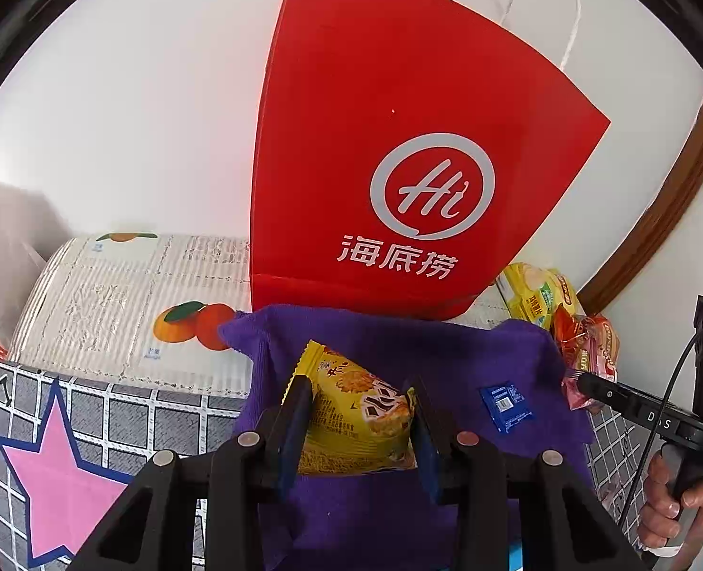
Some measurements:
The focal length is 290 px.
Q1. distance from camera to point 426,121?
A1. approx. 13.8 centimetres

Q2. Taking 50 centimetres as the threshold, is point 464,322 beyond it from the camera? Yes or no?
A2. no

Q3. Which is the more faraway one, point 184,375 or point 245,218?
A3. point 245,218

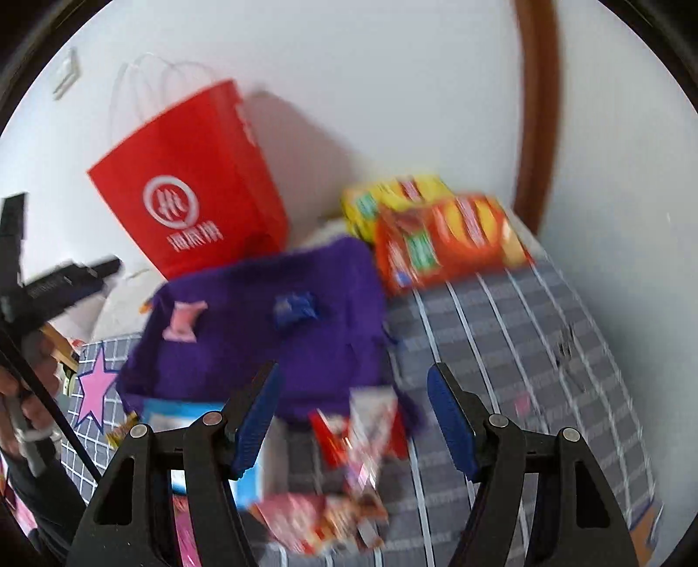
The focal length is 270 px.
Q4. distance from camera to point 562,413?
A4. approx. 18.1 centimetres

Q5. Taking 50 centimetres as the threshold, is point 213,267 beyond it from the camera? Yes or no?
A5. no

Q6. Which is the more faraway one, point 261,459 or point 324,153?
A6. point 324,153

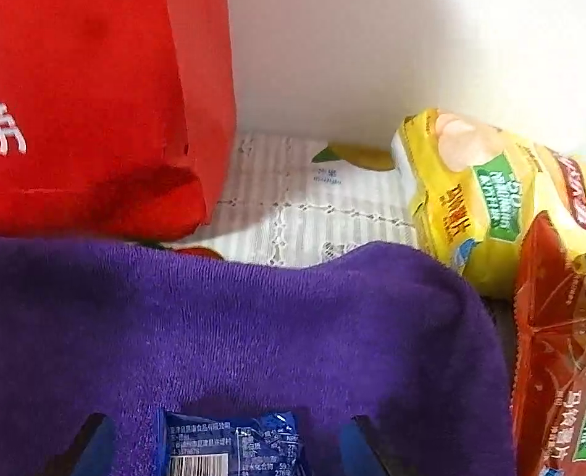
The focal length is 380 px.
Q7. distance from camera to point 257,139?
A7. approx. 25.4 centimetres

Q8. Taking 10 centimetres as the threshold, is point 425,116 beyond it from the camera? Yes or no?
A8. yes

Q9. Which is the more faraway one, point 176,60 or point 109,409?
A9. point 109,409

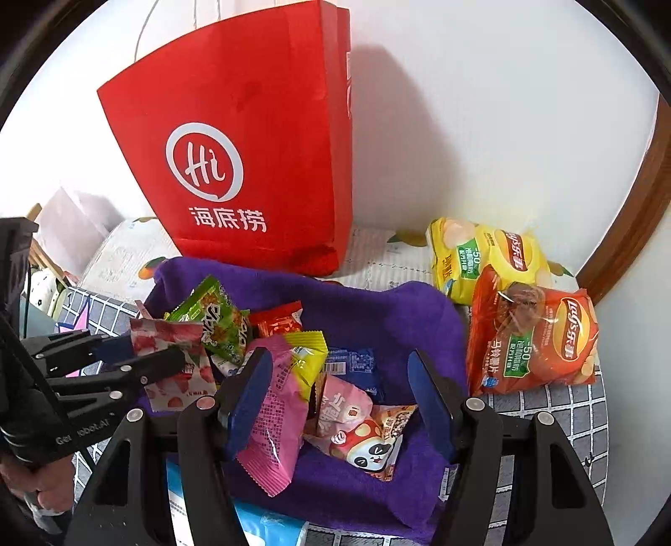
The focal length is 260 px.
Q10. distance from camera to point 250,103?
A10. approx. 13.4 centimetres

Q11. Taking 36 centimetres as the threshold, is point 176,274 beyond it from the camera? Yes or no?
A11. no

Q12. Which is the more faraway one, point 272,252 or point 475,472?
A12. point 272,252

